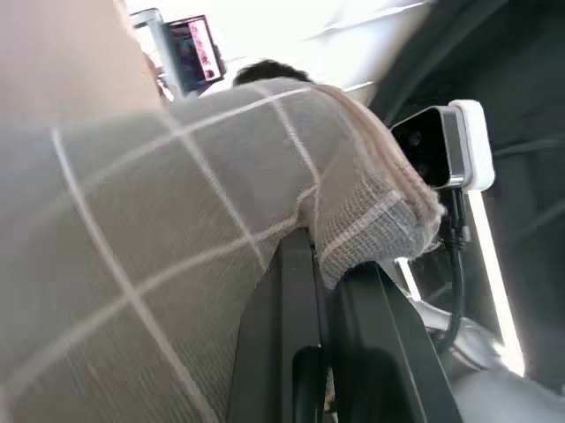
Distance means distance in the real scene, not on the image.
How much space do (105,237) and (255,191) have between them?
0.044 m

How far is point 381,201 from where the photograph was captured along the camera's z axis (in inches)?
2.88

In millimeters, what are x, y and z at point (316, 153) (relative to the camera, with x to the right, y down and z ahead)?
(10, -19, 111)

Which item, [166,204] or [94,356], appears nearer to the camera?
[94,356]

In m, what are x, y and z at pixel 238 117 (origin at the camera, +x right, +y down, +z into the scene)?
(-0.015, -0.033, 0.117)

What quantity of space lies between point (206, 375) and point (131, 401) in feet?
0.054

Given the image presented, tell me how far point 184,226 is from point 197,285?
1.8 cm

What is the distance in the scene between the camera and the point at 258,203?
105 millimetres

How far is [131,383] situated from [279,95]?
0.097 meters

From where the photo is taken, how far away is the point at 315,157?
0.110 m

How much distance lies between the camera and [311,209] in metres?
0.099

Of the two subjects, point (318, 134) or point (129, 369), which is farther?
point (318, 134)

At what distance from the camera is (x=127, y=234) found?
0.094 metres

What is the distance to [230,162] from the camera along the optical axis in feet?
0.360

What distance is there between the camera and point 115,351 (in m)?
0.078

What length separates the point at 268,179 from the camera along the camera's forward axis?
10.9cm

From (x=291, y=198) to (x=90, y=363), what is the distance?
66 mm

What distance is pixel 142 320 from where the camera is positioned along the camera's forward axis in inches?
3.21

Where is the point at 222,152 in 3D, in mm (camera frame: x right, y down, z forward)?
(-19, -20, 110)

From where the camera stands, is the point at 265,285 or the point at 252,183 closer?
the point at 265,285

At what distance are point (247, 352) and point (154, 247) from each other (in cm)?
4.3
